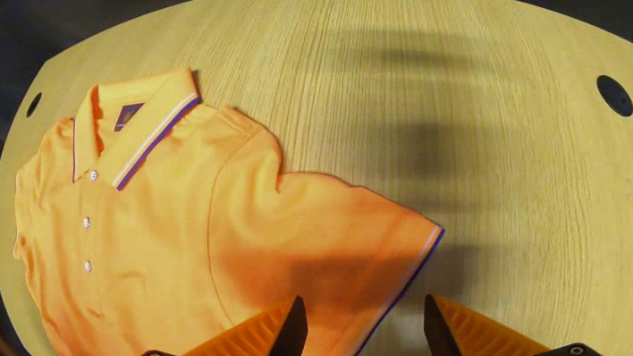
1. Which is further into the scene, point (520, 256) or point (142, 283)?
point (142, 283)
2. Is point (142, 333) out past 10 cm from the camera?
yes
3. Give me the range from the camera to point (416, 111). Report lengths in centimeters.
17.7 cm
